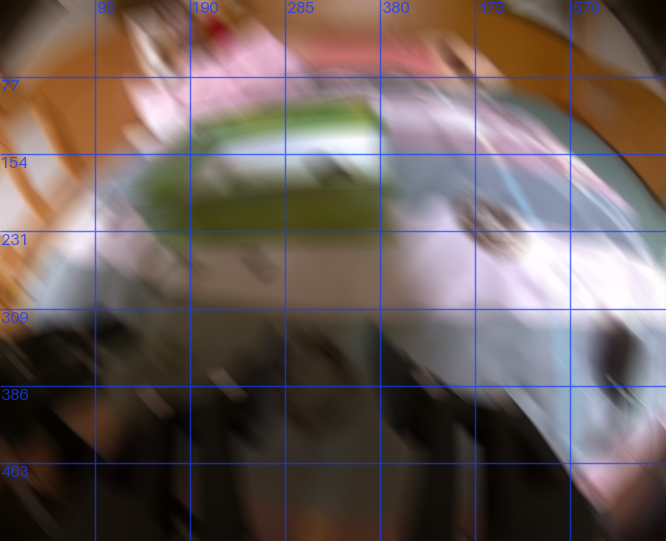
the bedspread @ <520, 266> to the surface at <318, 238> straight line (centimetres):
21.1
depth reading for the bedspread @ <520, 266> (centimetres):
20.9
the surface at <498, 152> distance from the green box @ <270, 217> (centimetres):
41.2
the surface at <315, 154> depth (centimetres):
36.3
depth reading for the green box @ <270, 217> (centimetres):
23.0
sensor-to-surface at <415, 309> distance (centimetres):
19.7
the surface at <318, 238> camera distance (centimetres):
25.0
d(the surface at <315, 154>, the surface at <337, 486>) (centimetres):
39.9
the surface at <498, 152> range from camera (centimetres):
35.1
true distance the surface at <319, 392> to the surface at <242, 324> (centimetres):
8.6
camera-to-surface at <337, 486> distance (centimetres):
12.2
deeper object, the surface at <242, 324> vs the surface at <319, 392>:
surface at <242, 324>
